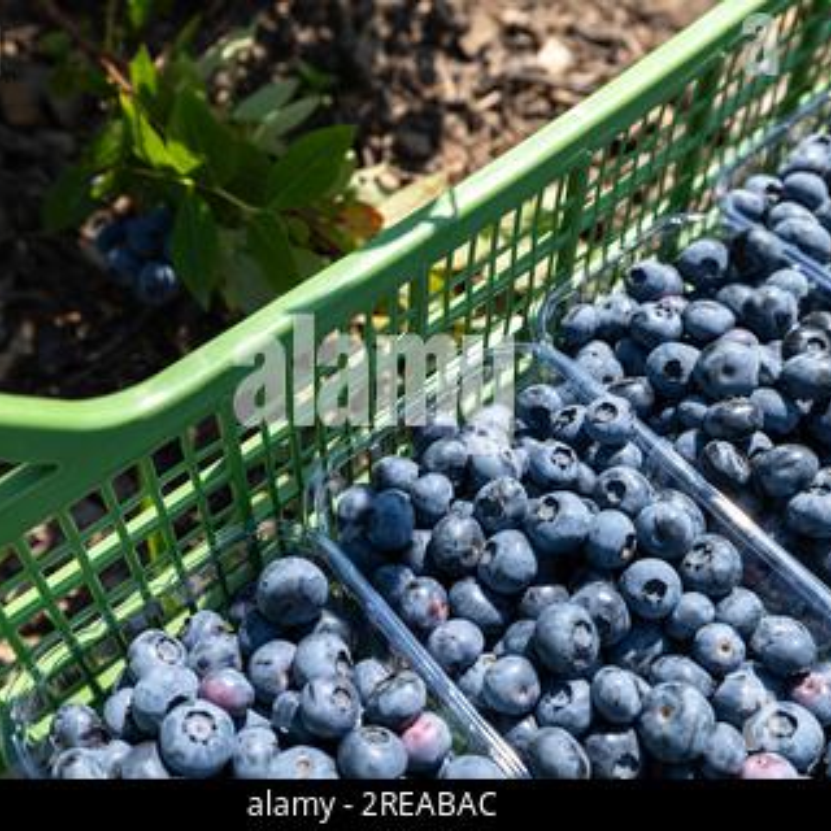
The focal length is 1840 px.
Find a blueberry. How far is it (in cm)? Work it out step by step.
Pixel: (785, 733)
Edges: (749, 720), (821, 749)
Size in pixels = sqrt((821 - 749)**2 + (749 - 720)**2) = 78 px
Physical size ~ 1.8 cm
Distance = focal length * physical size / size in pixels = 1840 * 1.8 / 78 = 42.5 cm
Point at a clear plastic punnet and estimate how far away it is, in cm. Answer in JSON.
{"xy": [715, 510], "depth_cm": 45.5}
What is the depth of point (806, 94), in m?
0.571
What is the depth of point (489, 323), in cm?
49.9
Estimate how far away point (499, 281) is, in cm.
49.2
